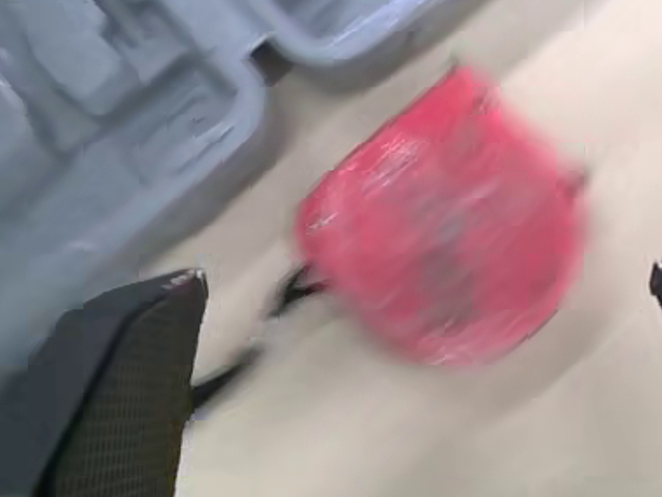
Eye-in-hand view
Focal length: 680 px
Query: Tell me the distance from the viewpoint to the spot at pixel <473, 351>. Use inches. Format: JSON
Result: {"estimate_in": 5.4}
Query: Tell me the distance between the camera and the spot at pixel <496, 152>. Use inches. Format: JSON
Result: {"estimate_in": 5.6}
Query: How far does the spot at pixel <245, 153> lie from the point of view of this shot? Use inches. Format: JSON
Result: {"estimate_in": 6.4}
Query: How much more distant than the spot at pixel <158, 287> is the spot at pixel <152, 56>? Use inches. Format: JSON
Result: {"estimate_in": 3.7}
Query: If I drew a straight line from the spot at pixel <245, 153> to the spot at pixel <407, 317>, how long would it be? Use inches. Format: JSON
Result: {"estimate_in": 2.2}
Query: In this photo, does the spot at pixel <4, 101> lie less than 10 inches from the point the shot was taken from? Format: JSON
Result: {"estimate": true}
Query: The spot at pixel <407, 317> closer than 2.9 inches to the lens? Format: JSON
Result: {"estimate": false}
